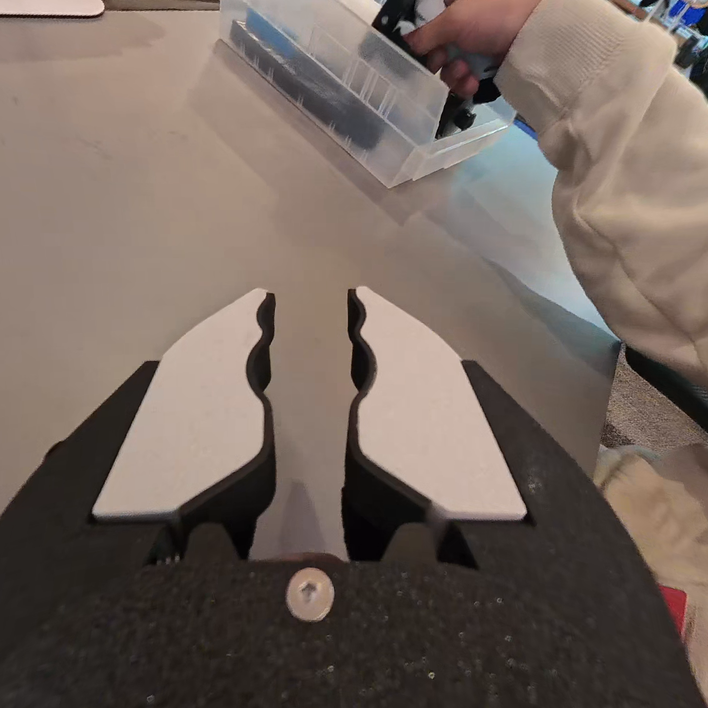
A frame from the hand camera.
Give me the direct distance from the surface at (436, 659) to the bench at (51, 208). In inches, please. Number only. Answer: 10.9
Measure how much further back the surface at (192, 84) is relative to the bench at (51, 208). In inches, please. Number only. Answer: 4.7
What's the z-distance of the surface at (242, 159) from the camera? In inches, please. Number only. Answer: 12.0
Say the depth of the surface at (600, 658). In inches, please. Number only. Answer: 2.1
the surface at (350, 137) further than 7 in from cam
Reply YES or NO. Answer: YES
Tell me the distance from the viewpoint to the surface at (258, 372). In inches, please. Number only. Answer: 3.8
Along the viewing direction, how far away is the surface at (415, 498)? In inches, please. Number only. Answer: 2.7
